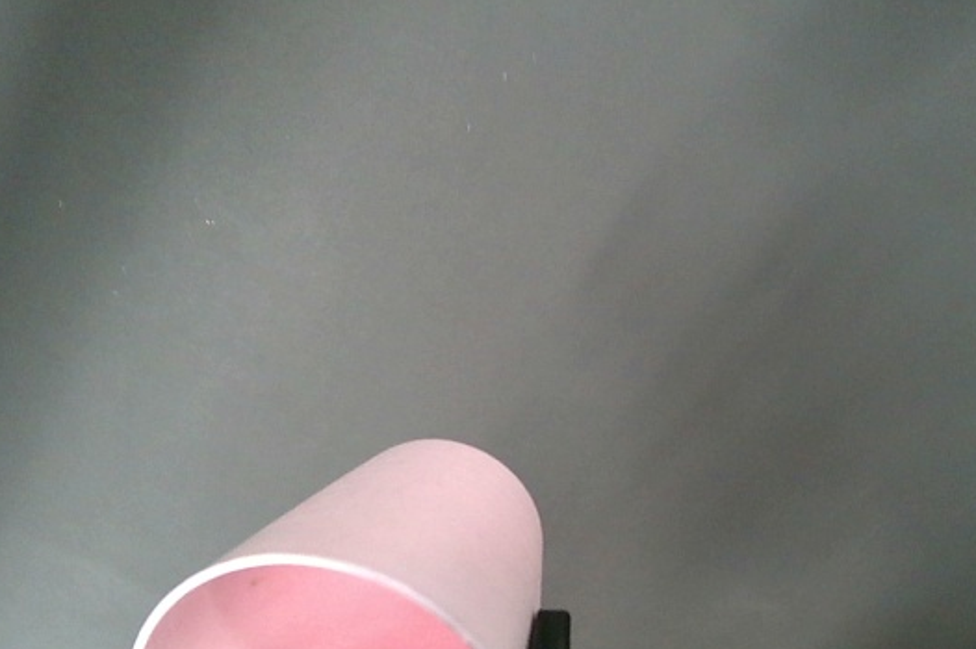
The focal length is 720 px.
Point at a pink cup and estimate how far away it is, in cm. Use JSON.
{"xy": [362, 603], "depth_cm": 19.0}
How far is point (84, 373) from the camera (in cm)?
59.4
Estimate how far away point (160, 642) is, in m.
0.130
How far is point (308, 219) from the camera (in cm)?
53.3
